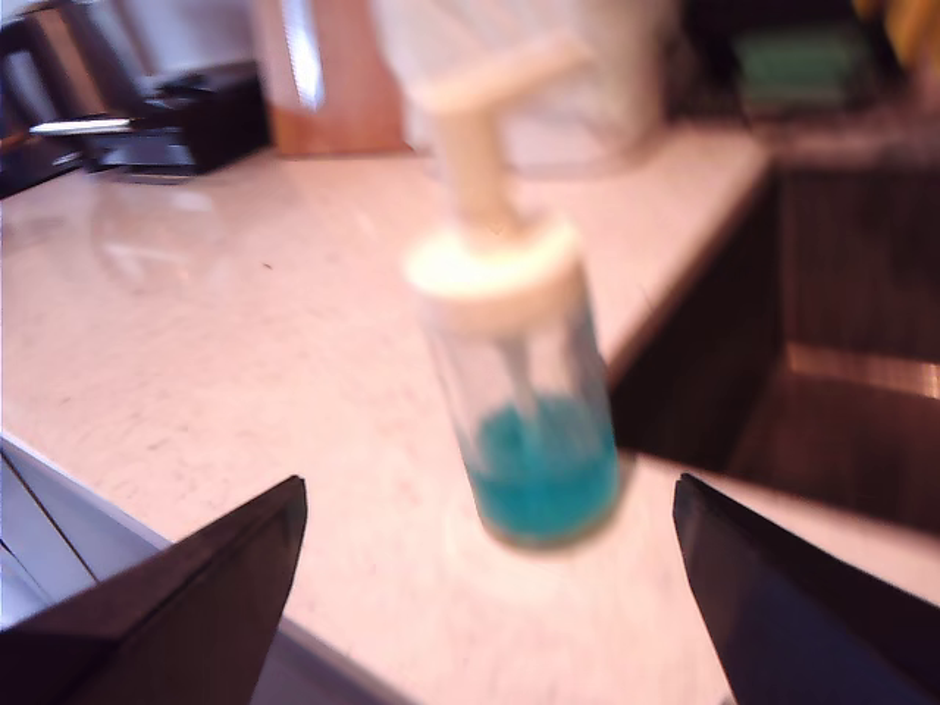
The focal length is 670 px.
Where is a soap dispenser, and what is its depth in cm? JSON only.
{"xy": [497, 279], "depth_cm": 19.9}
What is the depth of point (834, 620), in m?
0.082
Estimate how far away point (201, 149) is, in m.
0.899
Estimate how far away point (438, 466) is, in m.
0.313
